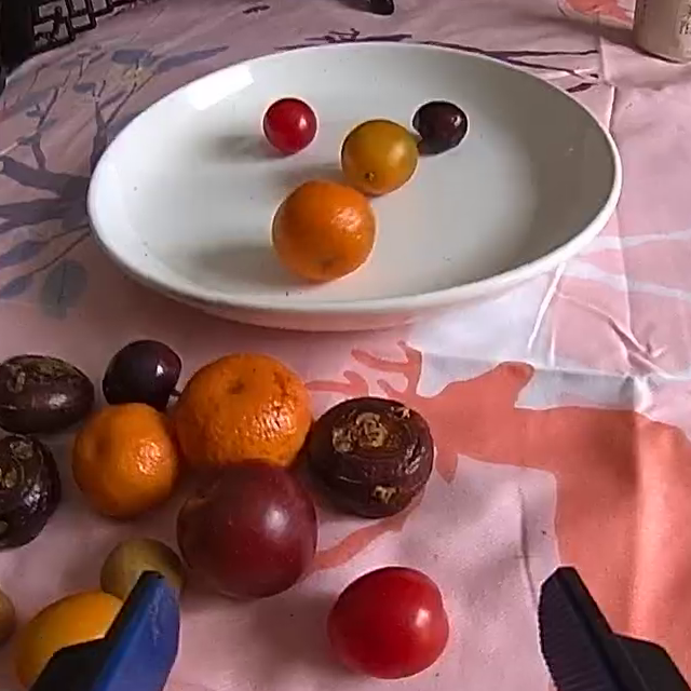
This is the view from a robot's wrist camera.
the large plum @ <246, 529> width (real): 41 millimeters
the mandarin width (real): 41 millimeters
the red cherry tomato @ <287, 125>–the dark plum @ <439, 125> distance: 79 millimeters
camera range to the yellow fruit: 287 millimeters
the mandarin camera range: 248 millimeters
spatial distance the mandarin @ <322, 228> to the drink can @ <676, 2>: 381 millimeters
